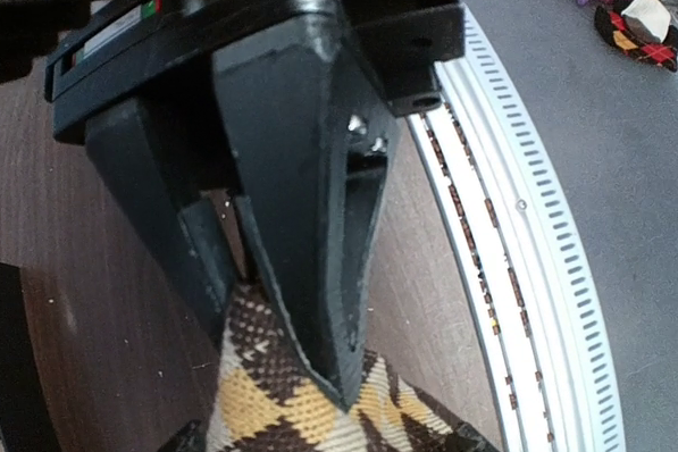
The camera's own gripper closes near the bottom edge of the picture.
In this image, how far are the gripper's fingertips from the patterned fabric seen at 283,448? Close to 0.034 metres.
